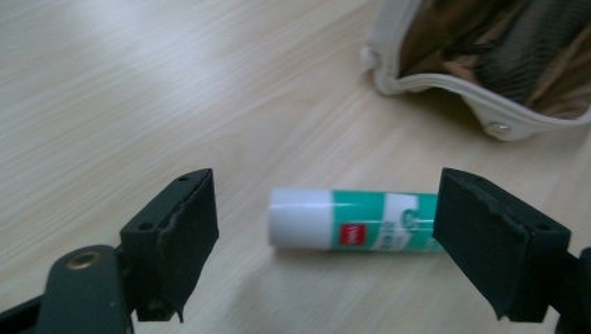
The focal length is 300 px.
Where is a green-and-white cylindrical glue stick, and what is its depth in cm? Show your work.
Location: (321, 219)
Edges: (355, 250), (357, 191)
Span in pixels = sqrt((357 - 355)**2 + (250 - 191)**2) = 59 px
True span ~ 2.5 cm
Distance from the camera = focal length * true span / span in pixels = 300 * 2.5 / 59 = 12.7 cm
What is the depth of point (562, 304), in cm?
6.1
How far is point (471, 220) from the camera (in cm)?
7.9
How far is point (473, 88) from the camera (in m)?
0.143
